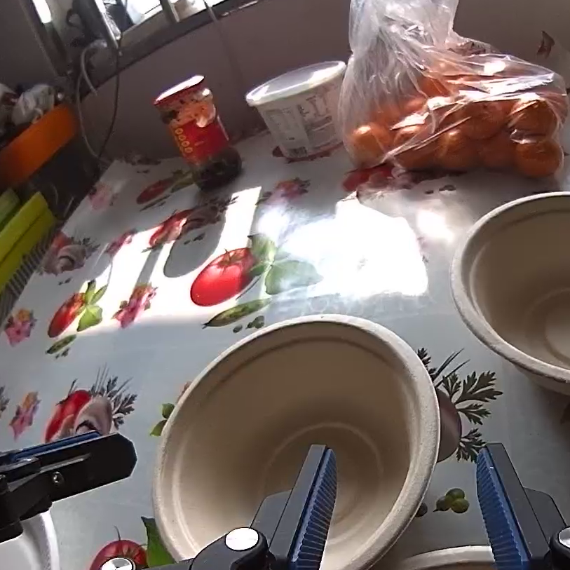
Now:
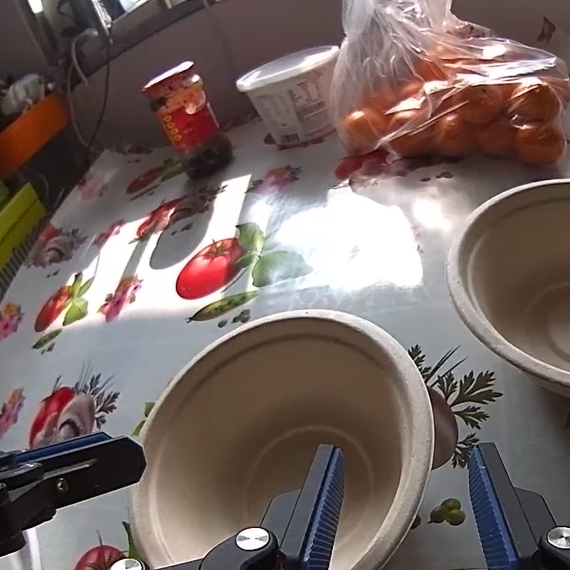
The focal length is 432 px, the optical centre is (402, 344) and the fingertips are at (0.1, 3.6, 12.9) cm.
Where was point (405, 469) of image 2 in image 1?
[412, 462]
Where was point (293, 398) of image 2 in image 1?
[307, 398]
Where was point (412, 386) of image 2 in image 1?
[421, 384]
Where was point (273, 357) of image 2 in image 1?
[288, 360]
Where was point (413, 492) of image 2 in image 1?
[419, 483]
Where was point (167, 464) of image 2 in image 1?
[188, 461]
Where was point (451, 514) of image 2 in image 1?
[456, 502]
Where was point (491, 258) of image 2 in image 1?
[492, 266]
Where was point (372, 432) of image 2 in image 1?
[382, 428]
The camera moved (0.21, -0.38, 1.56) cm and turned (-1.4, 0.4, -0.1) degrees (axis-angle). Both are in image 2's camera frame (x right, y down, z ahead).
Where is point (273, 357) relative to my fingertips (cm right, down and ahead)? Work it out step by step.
In image 1: (288, 360)
Lens distortion: too large to triangulate
Depth by eye: about 19.1 cm
Right of the camera: about -5.9 cm
Down from the camera: about 0.6 cm
From the fingertips = (right, down, depth) - fingertips = (-5.9, 0.6, 19.1) - (0.1, 3.6, 12.9) = (-6.0, -3.0, 6.2) cm
Would closing now pinch that exact spot? no
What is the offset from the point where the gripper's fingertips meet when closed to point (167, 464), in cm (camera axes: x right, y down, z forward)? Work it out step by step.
In image 1: (188, 461)
Lens distortion: too large to triangulate
Depth by eye: about 16.8 cm
Right of the camera: about -10.6 cm
Down from the camera: about 5.4 cm
From the fingertips = (right, down, depth) - fingertips = (-10.6, 5.4, 16.8) - (0.1, 3.6, 12.9) = (-10.7, 1.8, 3.9) cm
Would closing now pinch that exact spot? no
